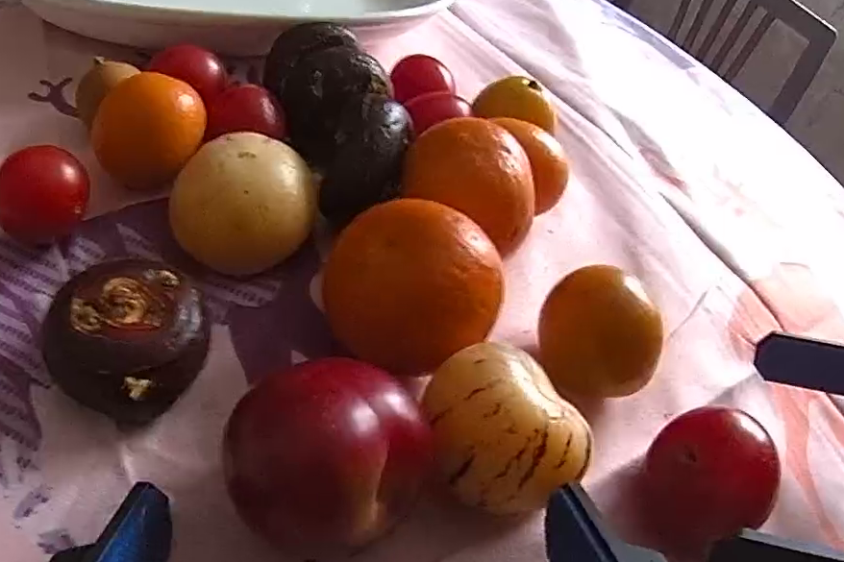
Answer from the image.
### At which pixel can you see any fruits, and how far away, in cm?
(x=364, y=246), 14 centimeters

### Would a ruler show the pale yellow round fruit located at (x=241, y=202) as wider than 9 centimeters?
nope

